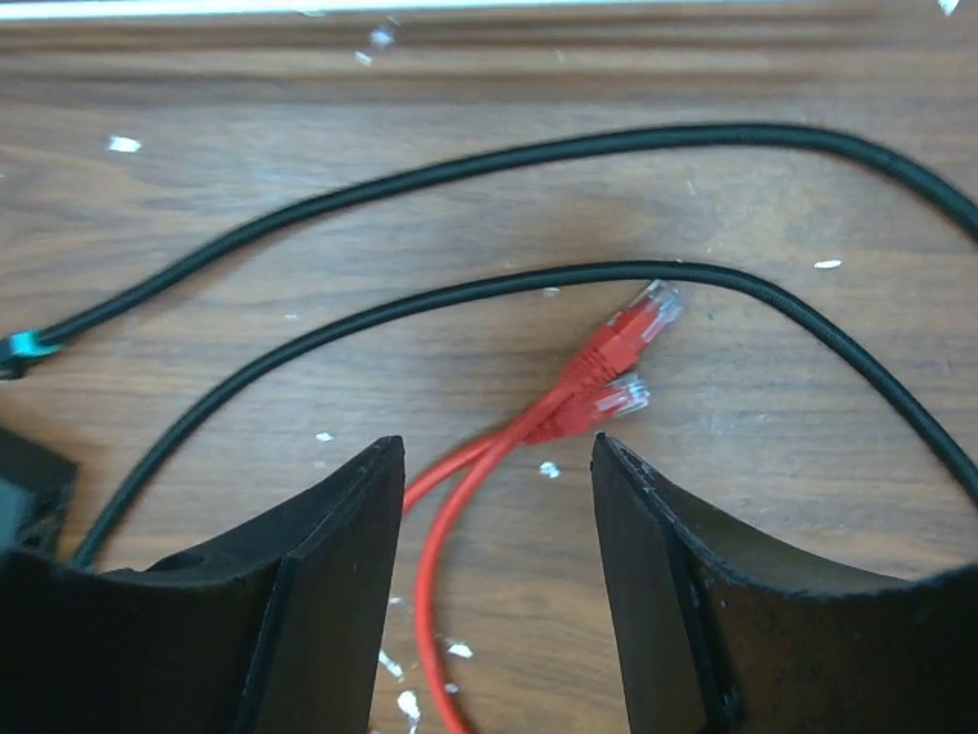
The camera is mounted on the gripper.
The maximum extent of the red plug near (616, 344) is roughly 4 cm.
